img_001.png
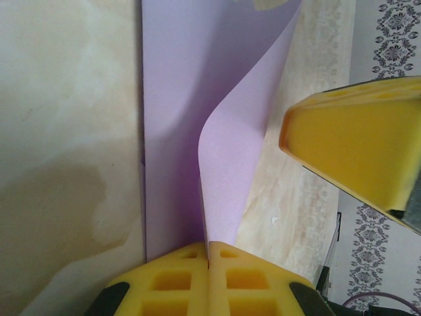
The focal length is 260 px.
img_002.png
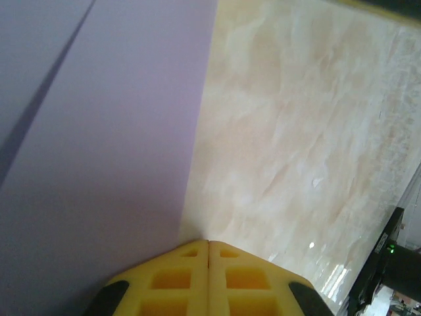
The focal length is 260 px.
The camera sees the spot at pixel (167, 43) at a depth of 2.6 inches.
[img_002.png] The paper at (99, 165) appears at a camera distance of 2.4 inches.
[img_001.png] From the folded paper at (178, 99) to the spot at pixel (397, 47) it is 24.6 inches.
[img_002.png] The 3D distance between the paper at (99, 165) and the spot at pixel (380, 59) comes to 8.1 inches.
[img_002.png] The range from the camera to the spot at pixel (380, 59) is 7.2 inches.
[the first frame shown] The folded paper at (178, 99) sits 3.2 inches from the camera.
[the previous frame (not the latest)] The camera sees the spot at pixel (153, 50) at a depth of 2.8 inches.
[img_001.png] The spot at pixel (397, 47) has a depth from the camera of 20.4 inches.
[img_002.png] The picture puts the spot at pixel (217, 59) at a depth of 3.1 inches.
